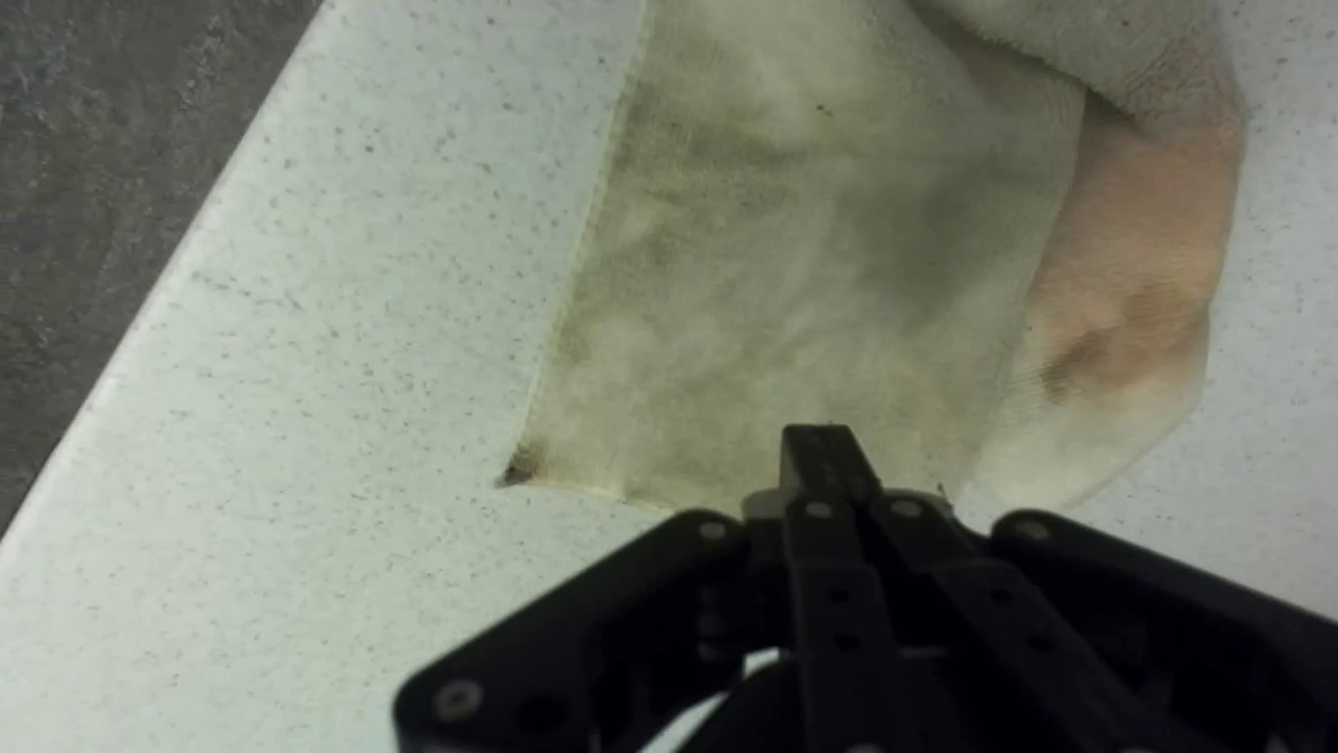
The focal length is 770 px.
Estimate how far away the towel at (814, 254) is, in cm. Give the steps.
Real span ≈ 19.7 cm
Edges: (581, 254), (1224, 256)
Apparent span = √((1224 - 581)² + (256 - 254)²) = 643 px
Depth = focal length × real span / apparent span = 770 × 19.7 / 643 = 23.6 cm
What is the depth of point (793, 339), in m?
0.237
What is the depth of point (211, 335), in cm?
21.5
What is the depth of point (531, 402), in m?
0.240
